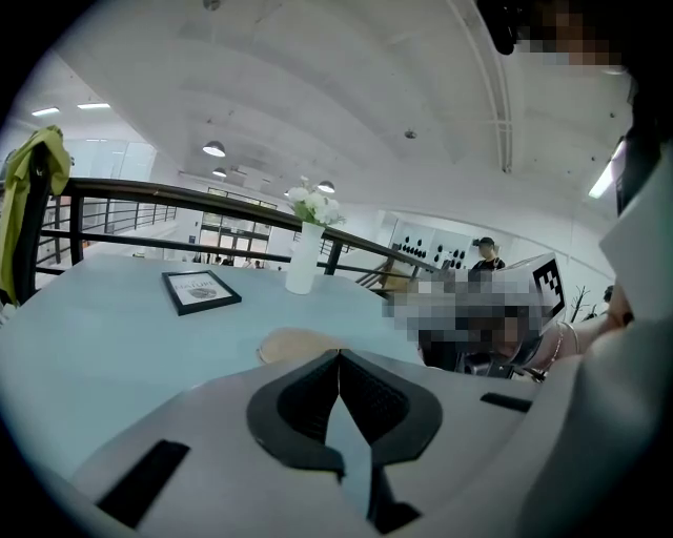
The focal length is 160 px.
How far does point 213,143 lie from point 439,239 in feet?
20.951

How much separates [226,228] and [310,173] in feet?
11.111

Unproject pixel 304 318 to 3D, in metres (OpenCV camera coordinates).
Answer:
(-0.082, 0.127, 0.391)

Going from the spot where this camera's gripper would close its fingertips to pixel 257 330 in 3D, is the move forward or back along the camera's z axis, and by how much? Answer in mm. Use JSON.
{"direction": "forward", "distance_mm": 179}

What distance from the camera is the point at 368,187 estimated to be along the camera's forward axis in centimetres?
439.0

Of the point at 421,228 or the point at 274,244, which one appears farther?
the point at 274,244

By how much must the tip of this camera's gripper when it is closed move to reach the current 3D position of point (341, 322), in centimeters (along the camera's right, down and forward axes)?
(0.6, 9.6, 32.6)

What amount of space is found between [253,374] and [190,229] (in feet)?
20.664

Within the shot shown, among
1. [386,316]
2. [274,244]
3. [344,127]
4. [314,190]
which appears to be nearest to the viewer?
[314,190]

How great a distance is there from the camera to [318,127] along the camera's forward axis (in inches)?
108.35

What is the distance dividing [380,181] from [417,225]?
6.467ft

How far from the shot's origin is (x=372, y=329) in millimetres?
447

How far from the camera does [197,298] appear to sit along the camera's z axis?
11.15 inches

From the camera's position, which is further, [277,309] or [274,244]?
[274,244]

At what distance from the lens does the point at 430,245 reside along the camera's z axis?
4.572 metres

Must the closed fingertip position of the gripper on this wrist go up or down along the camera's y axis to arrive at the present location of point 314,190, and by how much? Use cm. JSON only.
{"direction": "up", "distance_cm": 29.1}

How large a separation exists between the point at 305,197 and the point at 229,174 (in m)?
5.470

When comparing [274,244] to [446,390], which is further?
[274,244]

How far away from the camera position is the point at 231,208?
1.883 feet

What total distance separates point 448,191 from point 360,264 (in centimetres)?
259.4

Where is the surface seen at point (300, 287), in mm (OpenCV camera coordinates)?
(-121, 60, 522)

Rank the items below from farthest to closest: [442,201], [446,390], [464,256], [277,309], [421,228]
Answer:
[421,228]
[464,256]
[442,201]
[277,309]
[446,390]

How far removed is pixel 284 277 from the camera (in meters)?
0.633

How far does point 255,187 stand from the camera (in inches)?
181.45

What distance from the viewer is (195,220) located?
13.290 feet

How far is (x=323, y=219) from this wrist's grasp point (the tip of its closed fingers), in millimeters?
386

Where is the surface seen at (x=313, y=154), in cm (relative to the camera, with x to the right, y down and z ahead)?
(-60.5, -308.6, 370.0)
